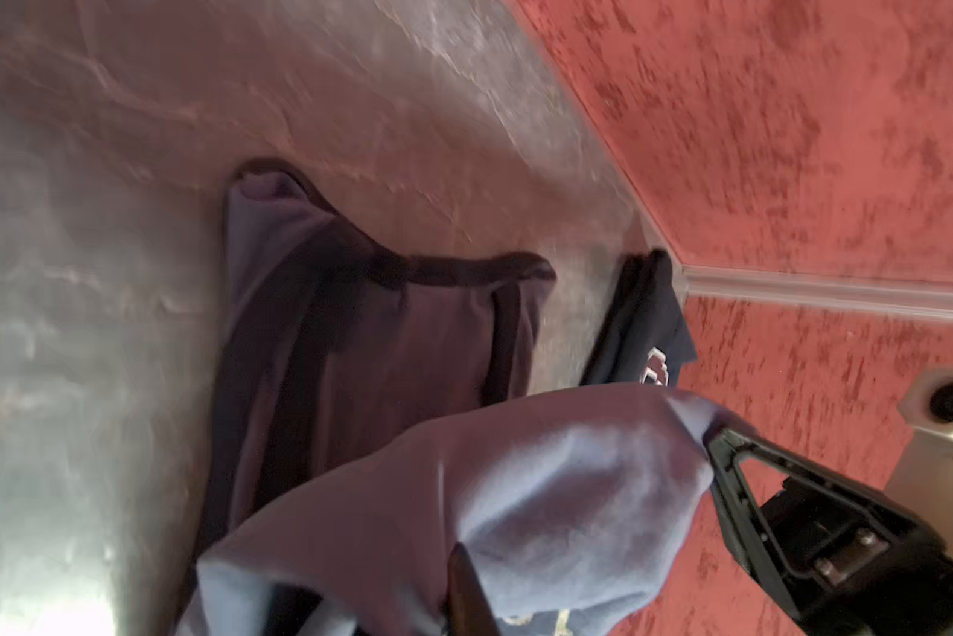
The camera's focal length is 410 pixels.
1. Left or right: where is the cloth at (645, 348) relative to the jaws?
Right.
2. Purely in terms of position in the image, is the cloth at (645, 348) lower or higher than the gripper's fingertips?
Higher.
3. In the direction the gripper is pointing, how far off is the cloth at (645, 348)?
~31.2 cm.
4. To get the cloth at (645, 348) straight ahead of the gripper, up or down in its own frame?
Down.
